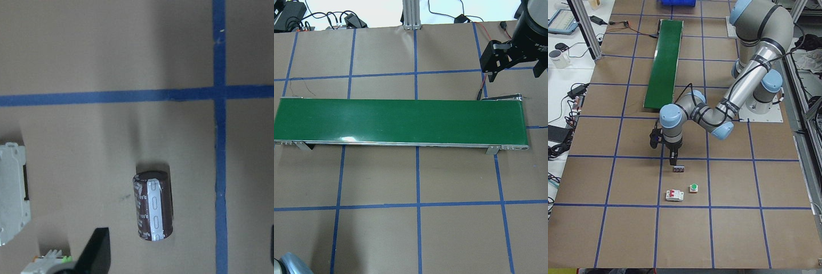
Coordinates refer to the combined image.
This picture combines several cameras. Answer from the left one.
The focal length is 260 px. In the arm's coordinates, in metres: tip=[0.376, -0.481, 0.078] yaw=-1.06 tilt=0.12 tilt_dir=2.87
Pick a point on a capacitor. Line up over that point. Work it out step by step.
Capacitor: at (153, 205)
Going straight down, the gripper lands at: (188, 186)
Gap right in the image: about -0.028 m
Gap up in the image: about -0.004 m
Image right, in the arm's axes = (cos(yaw), sin(yaw)) = (cos(-1.06), sin(-1.06)) = (0.489, -0.872)
Image up, in the arm's axes = (-sin(yaw), cos(yaw)) = (0.872, 0.489)
Move = gap right * image right + gap up * image up = -0.028 * (0.489, -0.872) + (-0.004) * (0.872, 0.489) = (-0.017, 0.022) m
Target = tip + move = (0.376, -0.481) + (-0.017, 0.022) = (0.359, -0.459) m
Length of the move = sqrt((-0.017)^2 + 0.022^2) = 0.028 m
Already lined up (within 0.02 m)? 0.028 >= 0.02, so no
